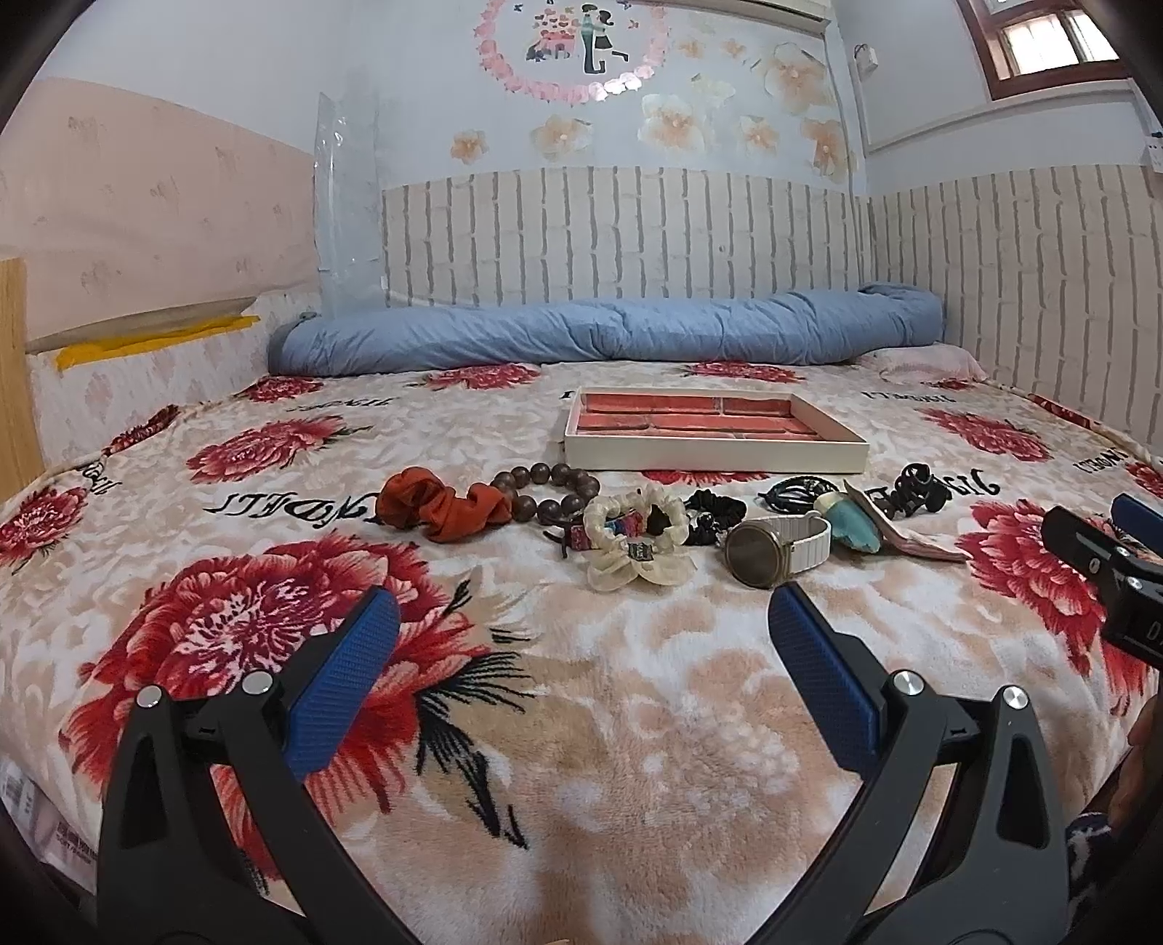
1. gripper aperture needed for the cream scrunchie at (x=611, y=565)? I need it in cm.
The span of the cream scrunchie at (x=611, y=565) from edge to edge is 6.0 cm.
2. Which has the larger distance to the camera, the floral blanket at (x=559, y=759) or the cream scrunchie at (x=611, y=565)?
Of the two, the floral blanket and the cream scrunchie at (x=611, y=565), the farther is the cream scrunchie.
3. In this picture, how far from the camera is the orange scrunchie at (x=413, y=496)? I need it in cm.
Measured from the camera, the orange scrunchie at (x=413, y=496) is 29.6 cm away.
